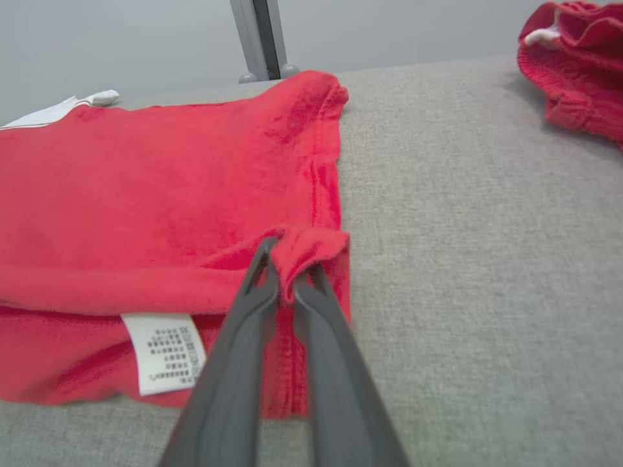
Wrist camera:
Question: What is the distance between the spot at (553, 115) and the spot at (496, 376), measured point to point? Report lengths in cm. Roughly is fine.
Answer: roughly 16 centimeters

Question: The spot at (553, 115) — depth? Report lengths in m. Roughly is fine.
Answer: Somewhere near 0.19 meters.

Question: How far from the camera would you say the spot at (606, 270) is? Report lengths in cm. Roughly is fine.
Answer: I'd estimate 13 centimeters.

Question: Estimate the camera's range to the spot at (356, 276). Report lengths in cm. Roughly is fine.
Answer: 14 centimeters, roughly.

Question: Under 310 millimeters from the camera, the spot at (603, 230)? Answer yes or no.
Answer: Yes

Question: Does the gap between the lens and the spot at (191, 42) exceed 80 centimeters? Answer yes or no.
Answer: No

